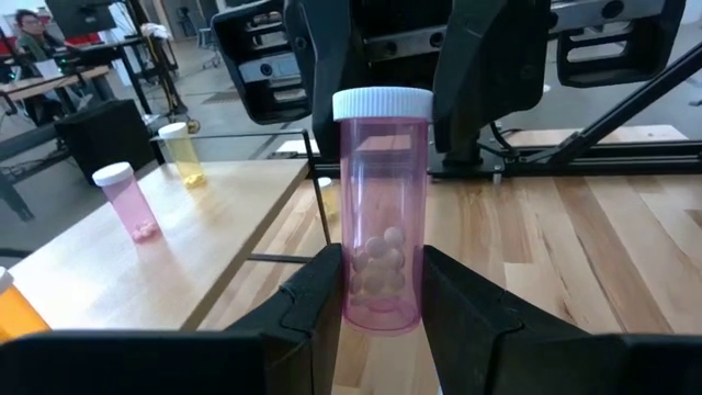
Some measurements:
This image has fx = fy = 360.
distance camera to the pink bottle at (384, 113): 9 cm
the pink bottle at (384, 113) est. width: 2 cm
